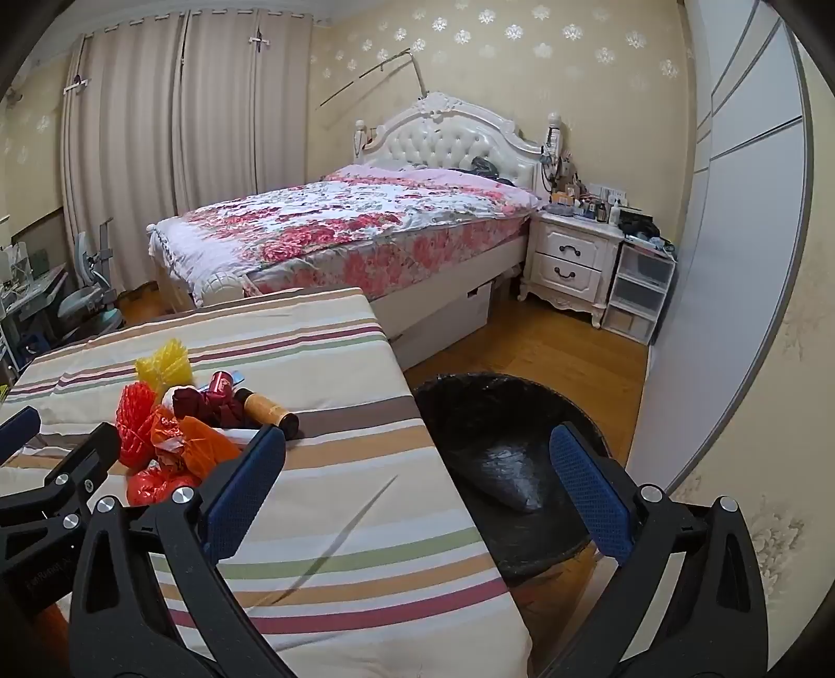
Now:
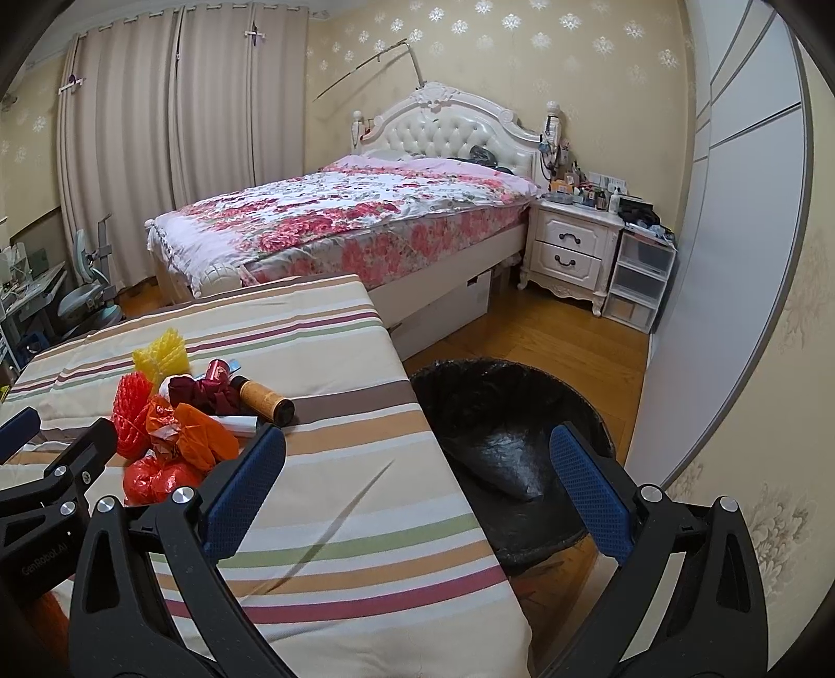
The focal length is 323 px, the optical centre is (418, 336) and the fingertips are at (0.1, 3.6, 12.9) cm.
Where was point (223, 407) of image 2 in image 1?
[228, 420]
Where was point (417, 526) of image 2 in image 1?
[421, 539]
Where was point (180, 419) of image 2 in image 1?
[186, 431]
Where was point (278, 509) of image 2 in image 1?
[283, 521]
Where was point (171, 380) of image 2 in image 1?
[176, 391]
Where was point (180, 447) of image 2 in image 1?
[185, 460]
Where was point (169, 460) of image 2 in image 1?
[174, 472]
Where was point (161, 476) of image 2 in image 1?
[166, 488]
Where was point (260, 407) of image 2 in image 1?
[264, 420]
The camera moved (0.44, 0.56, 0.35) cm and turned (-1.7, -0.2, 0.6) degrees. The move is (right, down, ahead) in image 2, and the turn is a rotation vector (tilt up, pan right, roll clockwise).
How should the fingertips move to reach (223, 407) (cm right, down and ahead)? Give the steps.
In image 1: (228, 420)
Lens distortion: too large to triangulate
Depth by eye ≈ 22.5 cm
Right of the camera ≈ -16.0 cm
Down from the camera ≈ 5.8 cm
Offset = (right, down, depth) - fingertips = (-16.0, 5.8, 22.5) - (0.1, 3.6, 12.9) = (-16.1, 2.2, 9.6) cm
Is that point where the fingertips would close? no
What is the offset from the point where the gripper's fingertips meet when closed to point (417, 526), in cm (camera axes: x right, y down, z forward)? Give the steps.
In image 1: (421, 539)
Lens distortion: too large to triangulate
Depth by eye ≈ 17.8 cm
Right of the camera ≈ -0.1 cm
Down from the camera ≈ 12.0 cm
Offset = (right, down, depth) - fingertips = (-0.1, 12.0, 17.8) - (0.1, 3.6, 12.9) = (-0.2, 8.4, 4.9) cm
Is that point where the fingertips would close? no
